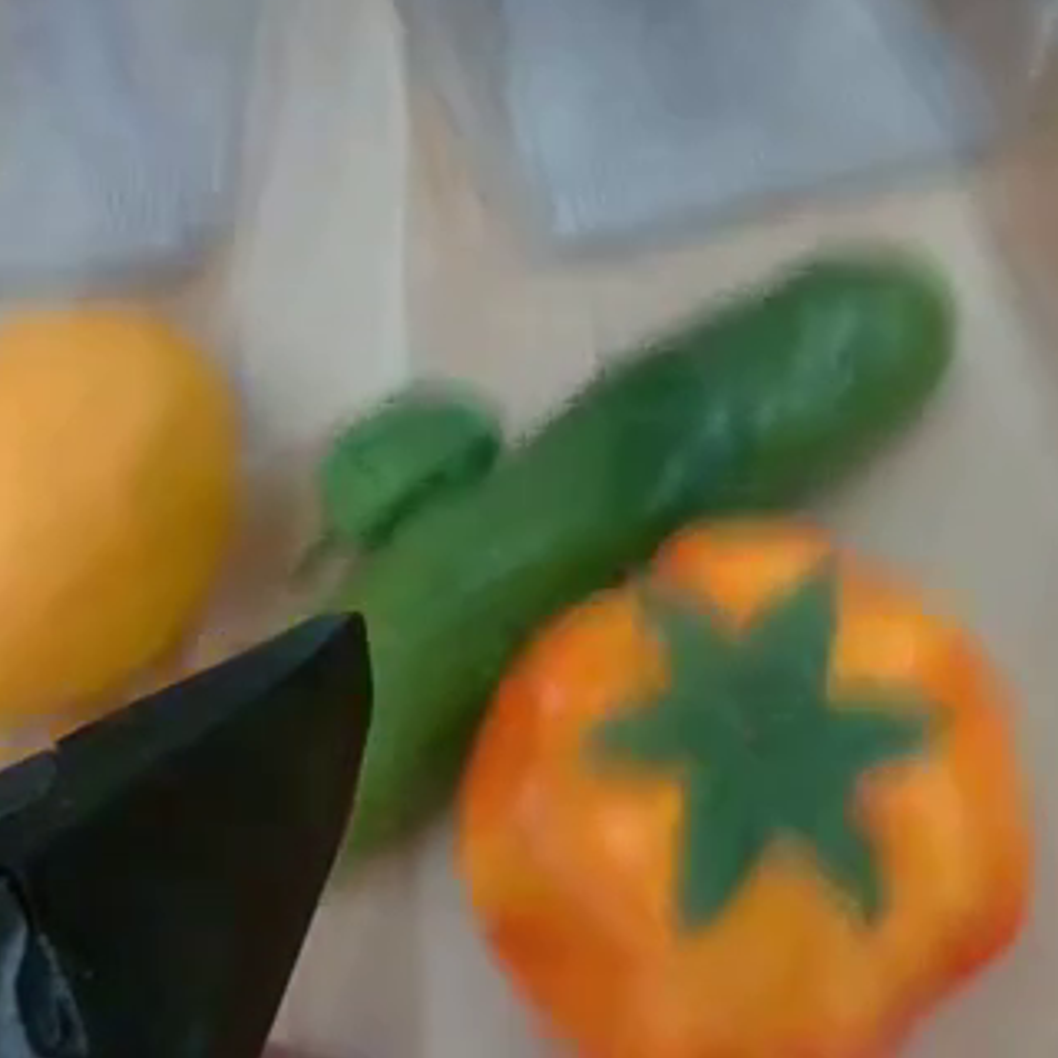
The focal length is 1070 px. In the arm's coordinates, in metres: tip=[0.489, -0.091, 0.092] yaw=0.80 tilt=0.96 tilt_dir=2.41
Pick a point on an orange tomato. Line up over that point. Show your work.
Orange tomato: at (752, 801)
Going straight down, the gripper lands at: (765, 766)
Gap right in the image ≈ -0.002 m
Gap up in the image ≈ -0.004 m
Image right, in the arm's axes = (cos(yaw), sin(yaw)) = (cos(0.80), sin(0.80)) = (0.697, 0.717)
Image up, in the arm's axes = (-sin(yaw), cos(yaw)) = (-0.717, 0.697)
Move = gap right * image right + gap up * image up = -0.002 * (0.697, 0.717) + (-0.004) * (-0.717, 0.697) = (0.001, -0.004) m
Target = tip + move = (0.489, -0.091) + (0.001, -0.004) = (0.490, -0.095) m
Distance to move = sqrt(0.001^2 + (-0.004)^2) = 0.004 m
Lined up before the move (within 0.02 m)? 0.004 < 0.02, so yes
